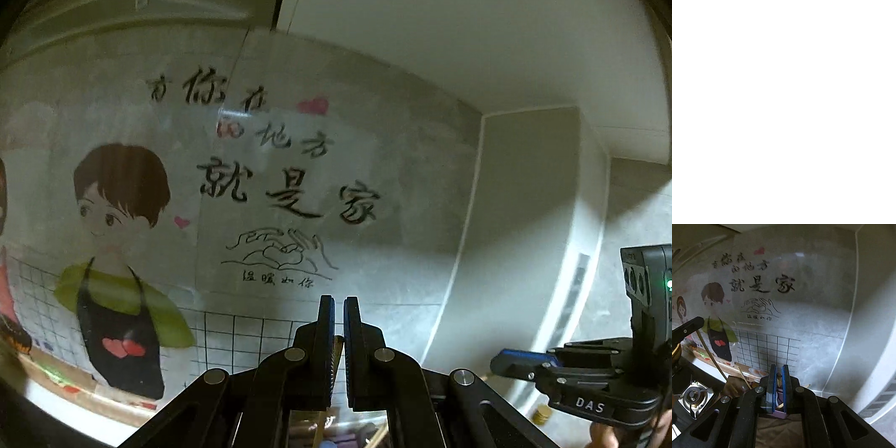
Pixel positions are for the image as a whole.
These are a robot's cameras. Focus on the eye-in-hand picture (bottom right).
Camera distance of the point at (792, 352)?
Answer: 400 millimetres
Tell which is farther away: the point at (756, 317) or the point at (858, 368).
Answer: The point at (756, 317)
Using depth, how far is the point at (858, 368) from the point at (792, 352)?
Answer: 248 millimetres
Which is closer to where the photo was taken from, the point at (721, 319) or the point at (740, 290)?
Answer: The point at (740, 290)
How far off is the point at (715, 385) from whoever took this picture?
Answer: 488 millimetres
